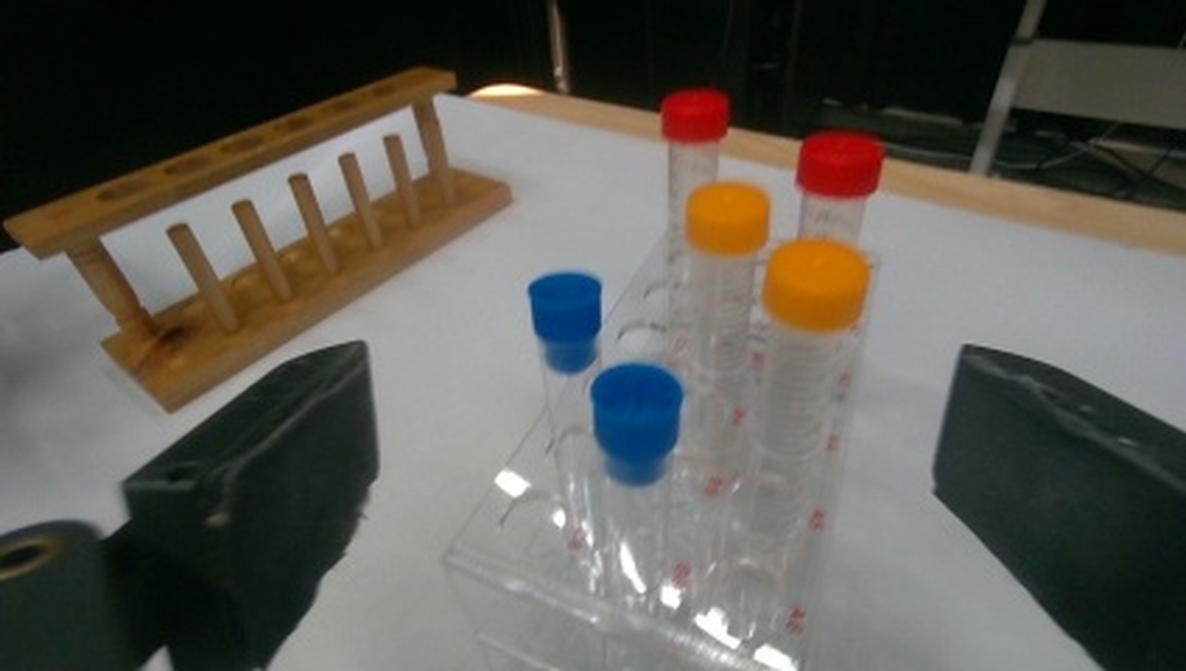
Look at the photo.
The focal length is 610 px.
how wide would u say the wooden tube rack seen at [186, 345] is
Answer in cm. 10.7
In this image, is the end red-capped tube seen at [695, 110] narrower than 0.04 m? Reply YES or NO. YES
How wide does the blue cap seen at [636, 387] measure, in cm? 1.4
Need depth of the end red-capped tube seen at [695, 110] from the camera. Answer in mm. 184
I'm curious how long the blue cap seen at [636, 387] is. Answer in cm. 2.1
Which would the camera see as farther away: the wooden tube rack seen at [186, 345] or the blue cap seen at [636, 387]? wooden tube rack
